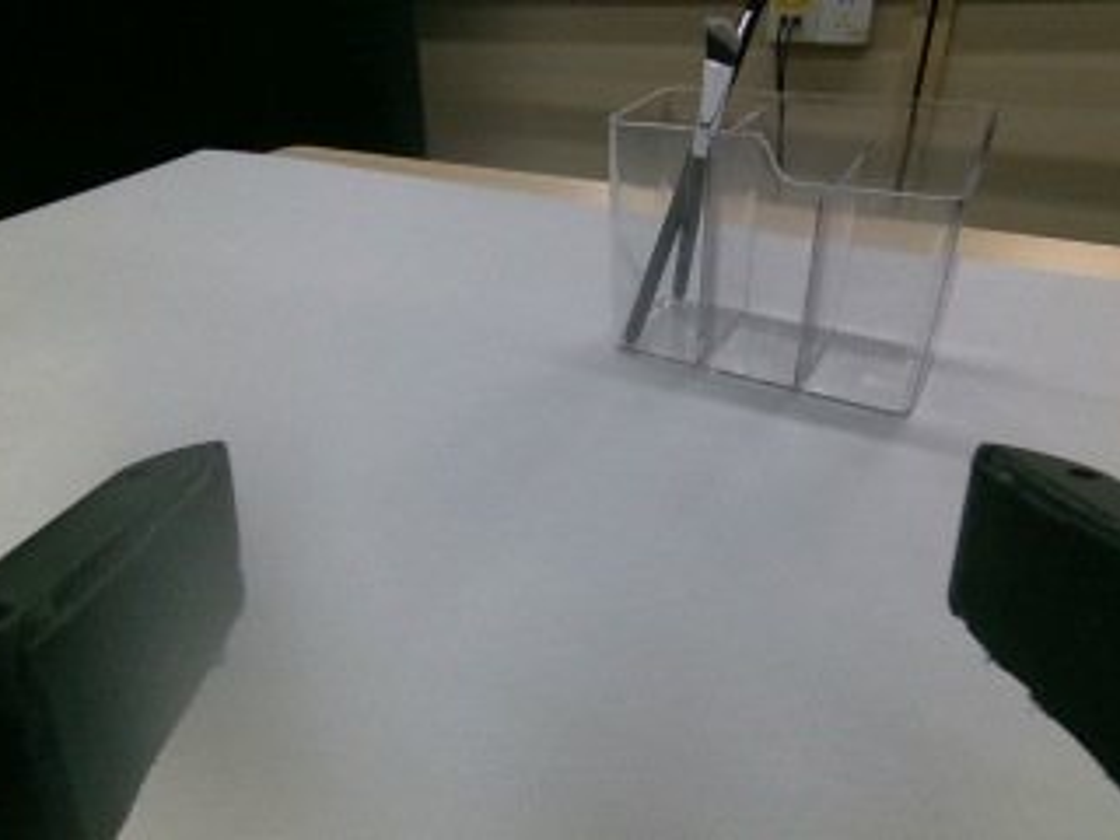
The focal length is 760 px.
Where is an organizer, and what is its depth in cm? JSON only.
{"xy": [859, 302], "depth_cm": 27.0}
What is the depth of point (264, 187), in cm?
58.4
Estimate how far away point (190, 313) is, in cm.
40.9
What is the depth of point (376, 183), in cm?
57.3
